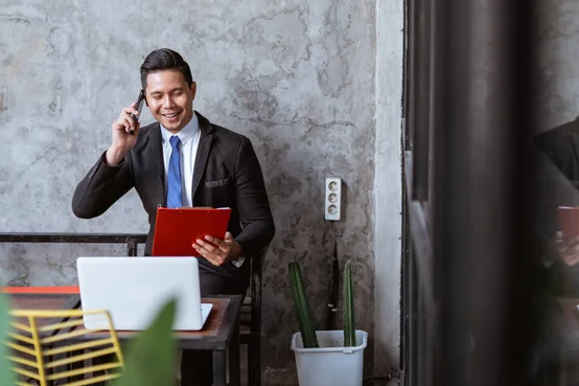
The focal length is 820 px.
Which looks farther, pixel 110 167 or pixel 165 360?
pixel 110 167

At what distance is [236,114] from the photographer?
358cm

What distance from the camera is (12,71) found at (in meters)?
3.58

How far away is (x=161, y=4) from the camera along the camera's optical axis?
3.53 meters

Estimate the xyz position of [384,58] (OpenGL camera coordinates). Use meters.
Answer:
(0.41, 0.58, -3.53)

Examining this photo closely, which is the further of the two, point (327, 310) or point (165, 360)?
point (327, 310)

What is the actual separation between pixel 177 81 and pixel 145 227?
79 cm

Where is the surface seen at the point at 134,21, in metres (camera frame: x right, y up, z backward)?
(-0.67, 0.74, -3.54)

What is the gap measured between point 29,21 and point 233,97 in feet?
3.07

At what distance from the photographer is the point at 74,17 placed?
3540 millimetres

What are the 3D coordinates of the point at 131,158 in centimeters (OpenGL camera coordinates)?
(-62, 14, -322)

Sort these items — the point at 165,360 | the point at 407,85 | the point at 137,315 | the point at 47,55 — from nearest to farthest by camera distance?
the point at 165,360 < the point at 137,315 < the point at 407,85 < the point at 47,55

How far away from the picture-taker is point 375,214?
12.0ft

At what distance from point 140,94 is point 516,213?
2.71 meters

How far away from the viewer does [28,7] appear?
11.6 ft

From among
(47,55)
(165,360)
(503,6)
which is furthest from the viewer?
(47,55)

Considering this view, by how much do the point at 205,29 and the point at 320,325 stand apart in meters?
1.41

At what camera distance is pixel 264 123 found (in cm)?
360

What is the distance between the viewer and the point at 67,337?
7.07 feet

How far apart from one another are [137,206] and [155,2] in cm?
89

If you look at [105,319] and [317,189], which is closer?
[105,319]

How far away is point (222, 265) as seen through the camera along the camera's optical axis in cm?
309

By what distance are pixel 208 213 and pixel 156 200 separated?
74 cm
